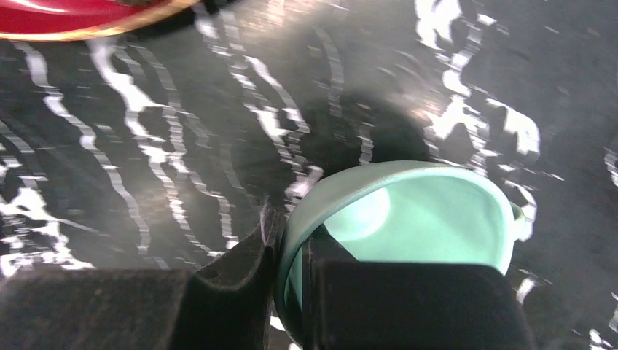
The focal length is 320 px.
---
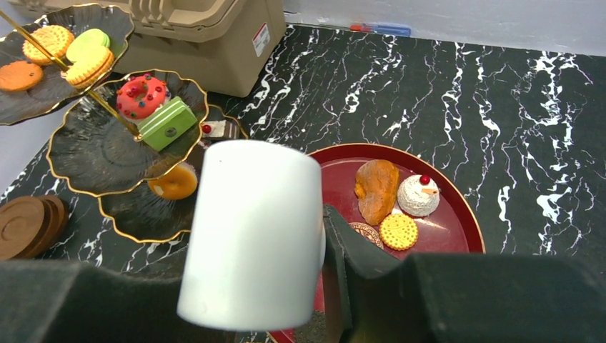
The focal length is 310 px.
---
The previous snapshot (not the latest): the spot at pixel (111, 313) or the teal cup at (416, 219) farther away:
The teal cup at (416, 219)
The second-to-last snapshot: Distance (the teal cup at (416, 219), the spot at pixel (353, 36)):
3.8 inches
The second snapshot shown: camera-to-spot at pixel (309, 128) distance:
20.6 inches
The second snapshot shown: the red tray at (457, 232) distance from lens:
15.7 inches
